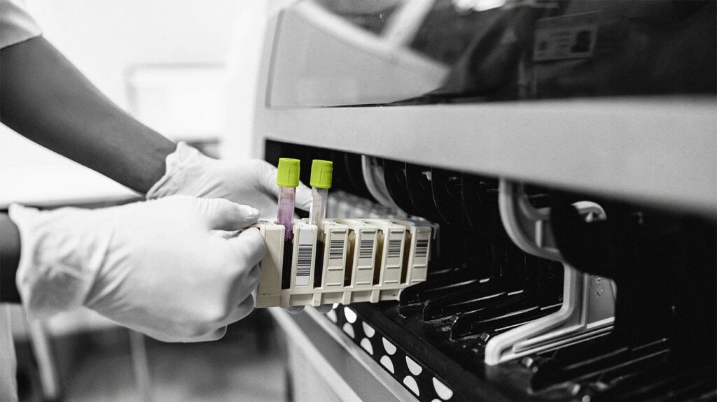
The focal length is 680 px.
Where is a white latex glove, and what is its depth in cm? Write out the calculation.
Location: (143, 265)
Opposite edges: (21, 256), (260, 273)
Apparent size = √((260 - 21)² + (273 - 256)²) = 240 px
Physical size ≈ 17.2 cm
Depth = focal length × physical size / apparent size = 680 × 17.2 / 240 = 48.7 cm
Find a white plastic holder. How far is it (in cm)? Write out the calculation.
Location: (576, 286)
Opposite edges: (520, 184), (562, 345)
Apparent size = √((562 - 520)² + (345 - 184)²) = 166 px
Physical size ≈ 12.0 cm
Depth = focal length × physical size / apparent size = 680 × 12.0 / 166 = 49.2 cm
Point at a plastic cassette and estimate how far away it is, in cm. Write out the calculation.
Location: (341, 261)
Opposite edges: (262, 270), (428, 250)
Apparent size = √((428 - 262)² + (270 - 250)²) = 167 px
Physical size ≈ 13.3 cm
Depth = focal length × physical size / apparent size = 680 × 13.3 / 167 = 54.2 cm
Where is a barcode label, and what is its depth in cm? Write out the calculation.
Location: (304, 258)
Opposite edges: (302, 285), (306, 230)
Apparent size = √((306 - 302)² + (285 - 230)²) = 55 px
Physical size ≈ 4.2 cm
Depth = focal length × physical size / apparent size = 680 × 4.2 / 55 = 51.9 cm
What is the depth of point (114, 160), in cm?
72.2
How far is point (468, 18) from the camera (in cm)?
52.7
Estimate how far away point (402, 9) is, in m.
0.594
